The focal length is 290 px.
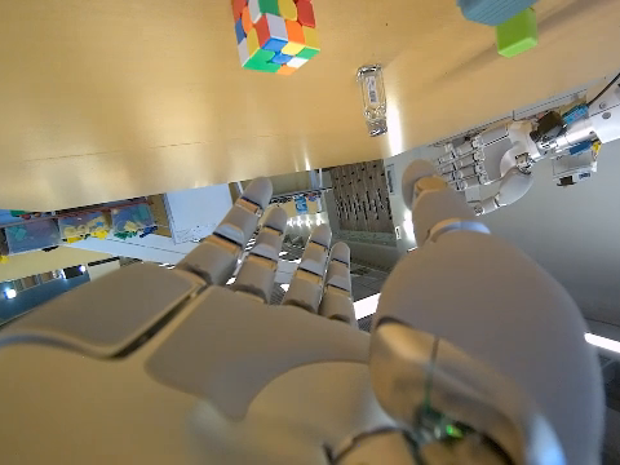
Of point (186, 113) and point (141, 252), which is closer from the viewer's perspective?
point (186, 113)

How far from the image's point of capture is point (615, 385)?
2.895 m

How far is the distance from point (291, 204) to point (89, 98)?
5.221m

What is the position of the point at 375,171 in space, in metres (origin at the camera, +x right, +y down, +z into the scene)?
(1.671, -1.414, 7.032)

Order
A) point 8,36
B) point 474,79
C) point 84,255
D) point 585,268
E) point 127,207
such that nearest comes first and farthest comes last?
point 8,36 → point 474,79 → point 585,268 → point 127,207 → point 84,255

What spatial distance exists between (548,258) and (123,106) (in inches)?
187.82

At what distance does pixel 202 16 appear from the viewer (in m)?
0.307

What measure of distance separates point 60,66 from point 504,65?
0.739 metres

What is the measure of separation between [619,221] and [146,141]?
4353 mm

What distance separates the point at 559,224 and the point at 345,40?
4388mm

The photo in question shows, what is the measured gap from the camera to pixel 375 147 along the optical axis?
130.4cm

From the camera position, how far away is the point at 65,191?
0.960 meters

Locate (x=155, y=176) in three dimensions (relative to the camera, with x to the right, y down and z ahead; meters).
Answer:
(-0.487, -0.166, 1.001)

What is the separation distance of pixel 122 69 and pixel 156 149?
0.353 metres

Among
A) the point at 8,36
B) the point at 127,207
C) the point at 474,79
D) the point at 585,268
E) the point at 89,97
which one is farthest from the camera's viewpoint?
the point at 127,207

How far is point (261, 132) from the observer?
74.1 centimetres

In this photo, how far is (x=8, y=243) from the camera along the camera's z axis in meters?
4.083

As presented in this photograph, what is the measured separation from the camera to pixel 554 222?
3412 millimetres

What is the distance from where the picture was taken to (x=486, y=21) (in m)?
0.283

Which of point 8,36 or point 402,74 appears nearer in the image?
point 8,36

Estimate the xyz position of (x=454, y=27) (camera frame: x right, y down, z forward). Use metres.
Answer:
(0.209, -0.273, 0.396)

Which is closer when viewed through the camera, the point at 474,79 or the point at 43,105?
the point at 43,105

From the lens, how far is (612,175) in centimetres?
276.5
